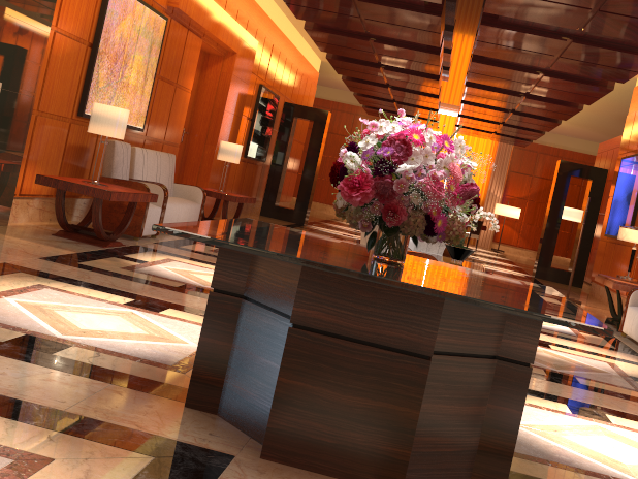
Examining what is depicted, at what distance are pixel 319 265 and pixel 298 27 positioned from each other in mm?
17295

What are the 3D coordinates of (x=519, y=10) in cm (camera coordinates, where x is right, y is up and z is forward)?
(218, 248, 980)

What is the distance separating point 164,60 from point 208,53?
3.07m

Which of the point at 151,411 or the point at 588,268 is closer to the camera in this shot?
the point at 151,411

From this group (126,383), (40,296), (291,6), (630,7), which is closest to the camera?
(126,383)

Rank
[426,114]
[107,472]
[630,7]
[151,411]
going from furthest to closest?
1. [426,114]
2. [630,7]
3. [151,411]
4. [107,472]

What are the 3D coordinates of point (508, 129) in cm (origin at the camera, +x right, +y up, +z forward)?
(477, 277, 2291)

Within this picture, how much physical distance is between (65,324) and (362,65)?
12867 millimetres

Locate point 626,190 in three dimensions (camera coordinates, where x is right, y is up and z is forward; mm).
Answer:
(5194, 832, 15425)

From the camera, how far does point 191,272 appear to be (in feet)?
26.2

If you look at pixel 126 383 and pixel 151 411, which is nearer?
pixel 151 411

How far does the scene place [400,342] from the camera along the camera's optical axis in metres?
3.24

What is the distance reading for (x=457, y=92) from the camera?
81.3ft

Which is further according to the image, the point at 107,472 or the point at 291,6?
the point at 291,6

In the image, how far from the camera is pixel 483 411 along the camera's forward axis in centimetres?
361

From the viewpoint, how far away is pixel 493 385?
361 cm

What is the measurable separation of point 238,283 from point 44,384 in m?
0.86

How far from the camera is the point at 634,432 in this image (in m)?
5.29

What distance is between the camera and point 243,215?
18322mm

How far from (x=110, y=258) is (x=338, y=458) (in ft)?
15.8

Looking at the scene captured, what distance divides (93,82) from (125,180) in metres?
1.10

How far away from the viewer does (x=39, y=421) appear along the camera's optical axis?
3.19 m

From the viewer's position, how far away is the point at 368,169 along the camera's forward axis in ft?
12.2
